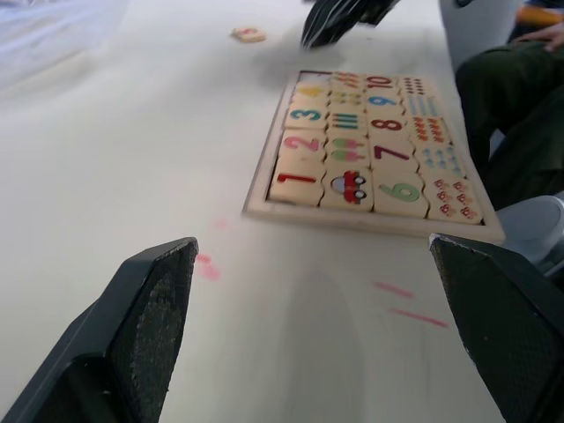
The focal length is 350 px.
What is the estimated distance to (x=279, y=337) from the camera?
13.1 cm

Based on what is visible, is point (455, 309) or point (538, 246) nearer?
point (455, 309)

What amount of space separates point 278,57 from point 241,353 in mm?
302

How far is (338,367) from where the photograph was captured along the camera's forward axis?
0.124 meters

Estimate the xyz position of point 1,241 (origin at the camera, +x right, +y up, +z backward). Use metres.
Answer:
(-0.130, -0.014, -0.159)

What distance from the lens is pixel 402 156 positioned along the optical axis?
0.214 meters

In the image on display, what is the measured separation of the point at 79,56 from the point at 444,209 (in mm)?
341

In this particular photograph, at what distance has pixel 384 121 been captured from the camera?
24.7 centimetres

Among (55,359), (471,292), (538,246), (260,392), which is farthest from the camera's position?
(538,246)

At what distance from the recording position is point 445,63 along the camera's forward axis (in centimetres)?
35.2

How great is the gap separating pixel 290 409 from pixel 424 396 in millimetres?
47

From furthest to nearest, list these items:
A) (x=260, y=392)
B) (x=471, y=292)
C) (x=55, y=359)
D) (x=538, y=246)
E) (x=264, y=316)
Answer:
1. (x=538, y=246)
2. (x=264, y=316)
3. (x=260, y=392)
4. (x=471, y=292)
5. (x=55, y=359)

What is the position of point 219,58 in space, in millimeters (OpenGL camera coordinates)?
(-61, 151, -341)

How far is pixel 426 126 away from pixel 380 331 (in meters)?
0.165

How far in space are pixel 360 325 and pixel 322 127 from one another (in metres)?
0.145

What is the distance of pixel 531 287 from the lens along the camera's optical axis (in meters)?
0.066

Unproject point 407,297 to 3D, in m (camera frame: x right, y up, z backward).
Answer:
(0.054, -0.037, -0.148)

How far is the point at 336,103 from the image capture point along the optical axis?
10.47 inches

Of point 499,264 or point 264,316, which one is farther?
point 264,316

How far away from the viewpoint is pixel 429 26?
50.3 centimetres

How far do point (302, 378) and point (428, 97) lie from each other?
24.4 centimetres

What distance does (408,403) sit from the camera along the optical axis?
0.381 feet

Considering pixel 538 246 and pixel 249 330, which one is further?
pixel 538 246
